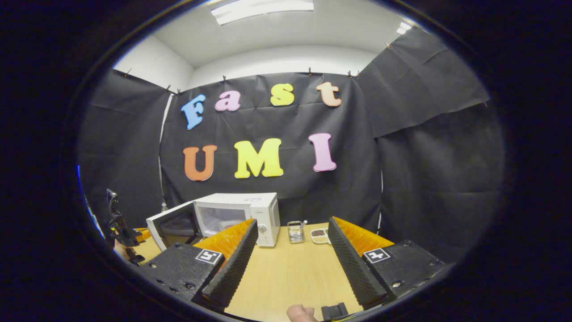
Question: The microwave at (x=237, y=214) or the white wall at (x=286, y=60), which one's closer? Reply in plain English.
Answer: The nearer one is the microwave.

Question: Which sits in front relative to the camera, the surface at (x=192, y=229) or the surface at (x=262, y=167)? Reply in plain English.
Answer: Looks like the surface at (x=192, y=229).

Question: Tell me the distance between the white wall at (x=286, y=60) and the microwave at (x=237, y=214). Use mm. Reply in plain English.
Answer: They're about 1596 mm apart.

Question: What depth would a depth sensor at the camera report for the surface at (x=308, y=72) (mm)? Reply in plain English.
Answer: Roughly 1073 mm.

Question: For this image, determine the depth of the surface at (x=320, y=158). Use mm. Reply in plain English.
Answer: It's 997 mm away.

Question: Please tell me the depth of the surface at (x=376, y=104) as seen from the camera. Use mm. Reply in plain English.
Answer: Maybe 875 mm.

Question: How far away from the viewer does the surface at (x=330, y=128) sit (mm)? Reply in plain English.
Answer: It's 1020 mm away.

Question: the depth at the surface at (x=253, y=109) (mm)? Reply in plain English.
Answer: Estimated at 1050 mm.

